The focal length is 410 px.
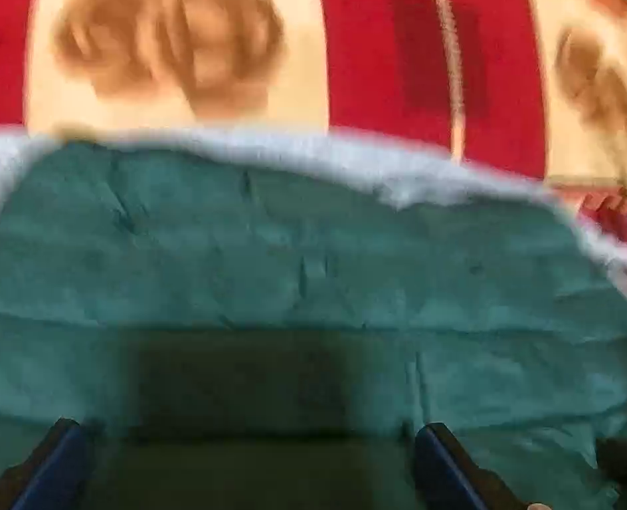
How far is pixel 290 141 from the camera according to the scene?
0.328m

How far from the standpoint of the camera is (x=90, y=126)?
0.299 metres

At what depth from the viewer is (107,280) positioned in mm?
185

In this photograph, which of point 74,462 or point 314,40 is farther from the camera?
point 314,40

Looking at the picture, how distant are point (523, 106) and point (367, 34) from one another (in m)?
0.195

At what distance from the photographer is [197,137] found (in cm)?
31.3

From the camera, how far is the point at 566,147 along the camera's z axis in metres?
0.421

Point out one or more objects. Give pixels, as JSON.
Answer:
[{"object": "green puffer jacket", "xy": [287, 296]}]

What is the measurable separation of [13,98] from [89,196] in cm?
18.0

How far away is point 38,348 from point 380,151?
0.986ft

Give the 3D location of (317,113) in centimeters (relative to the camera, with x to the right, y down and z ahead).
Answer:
(0.6, -12.5, 34.8)

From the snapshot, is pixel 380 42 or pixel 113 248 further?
pixel 380 42

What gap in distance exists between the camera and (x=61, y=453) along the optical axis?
0.256 ft

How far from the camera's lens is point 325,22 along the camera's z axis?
337 millimetres

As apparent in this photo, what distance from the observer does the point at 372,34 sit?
351mm

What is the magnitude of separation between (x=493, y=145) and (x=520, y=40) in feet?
0.482

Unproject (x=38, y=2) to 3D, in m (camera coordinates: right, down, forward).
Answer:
(-0.239, -0.255, 0.267)

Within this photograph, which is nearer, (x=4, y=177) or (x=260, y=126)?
(x=4, y=177)
